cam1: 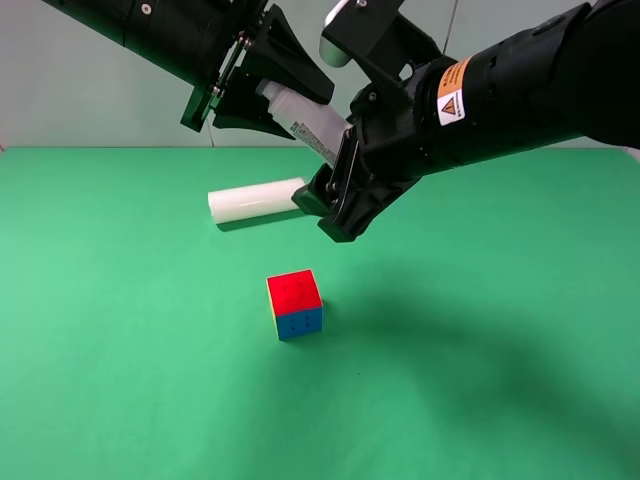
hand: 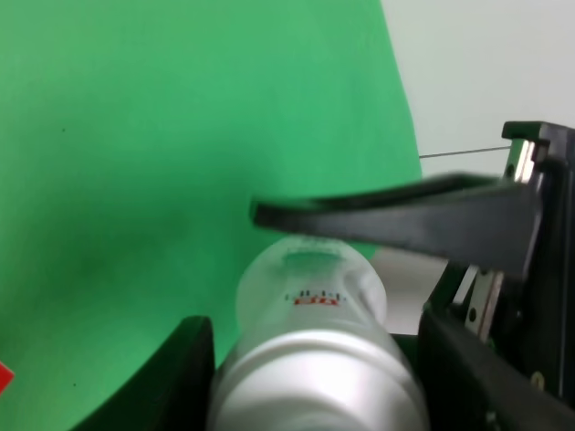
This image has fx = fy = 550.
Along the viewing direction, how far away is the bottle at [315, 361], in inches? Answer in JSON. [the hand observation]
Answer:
{"estimate_in": 4}
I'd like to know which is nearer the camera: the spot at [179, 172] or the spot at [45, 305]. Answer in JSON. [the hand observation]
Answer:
{"estimate": "spot at [45, 305]"}
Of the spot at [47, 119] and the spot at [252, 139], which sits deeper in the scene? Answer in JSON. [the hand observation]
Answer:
{"estimate": "spot at [252, 139]"}
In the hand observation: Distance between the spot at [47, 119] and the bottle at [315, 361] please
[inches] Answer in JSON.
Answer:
{"estimate_in": 12}
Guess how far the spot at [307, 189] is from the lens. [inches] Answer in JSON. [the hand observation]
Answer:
{"estimate_in": 21}
